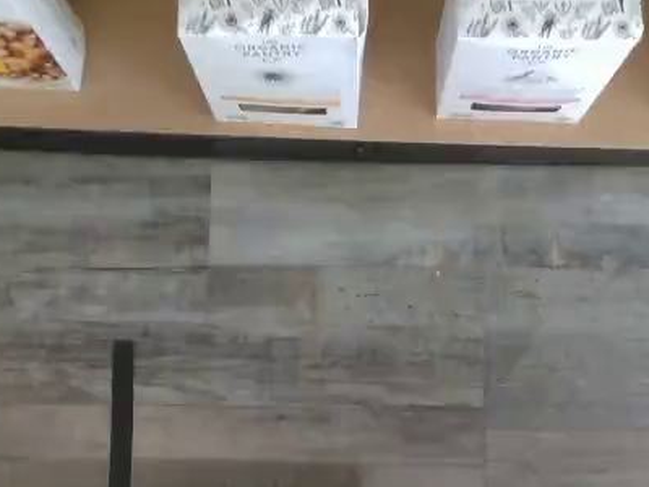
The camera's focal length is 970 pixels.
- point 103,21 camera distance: 84.5 cm
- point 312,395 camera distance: 85.0 cm
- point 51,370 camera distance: 86.1 cm
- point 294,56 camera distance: 67.7 cm
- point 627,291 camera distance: 86.0 cm
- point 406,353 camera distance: 85.4 cm
